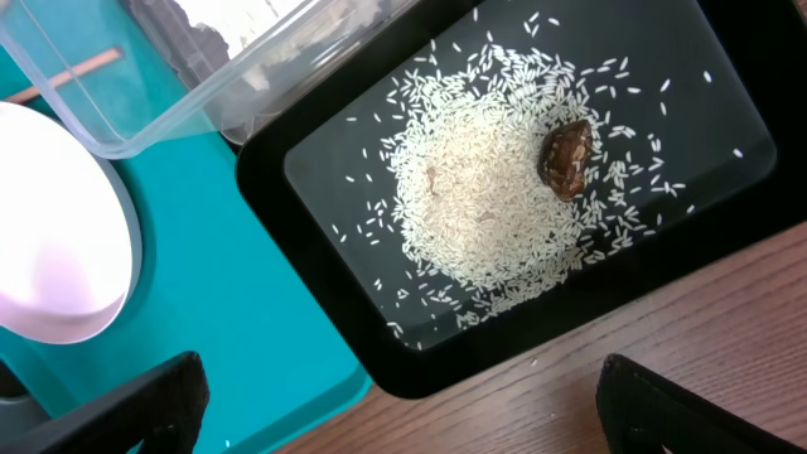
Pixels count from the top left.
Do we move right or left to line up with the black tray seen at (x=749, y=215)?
right
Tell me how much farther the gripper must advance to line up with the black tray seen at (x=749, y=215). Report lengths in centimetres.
12.7 cm
